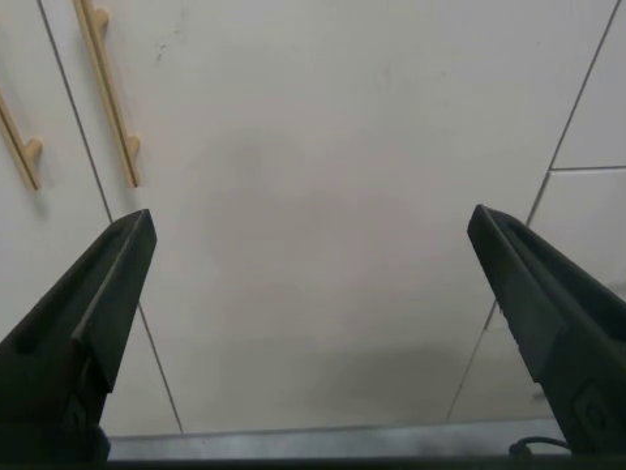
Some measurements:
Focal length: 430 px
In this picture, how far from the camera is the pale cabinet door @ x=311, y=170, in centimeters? 36.9 cm.
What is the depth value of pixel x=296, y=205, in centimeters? 39.1 cm.
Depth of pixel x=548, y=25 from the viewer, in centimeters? 31.3 cm.
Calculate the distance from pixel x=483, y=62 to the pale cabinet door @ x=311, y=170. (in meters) 0.154 m.
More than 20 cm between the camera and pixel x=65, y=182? Yes.
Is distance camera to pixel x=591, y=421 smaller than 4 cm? No.
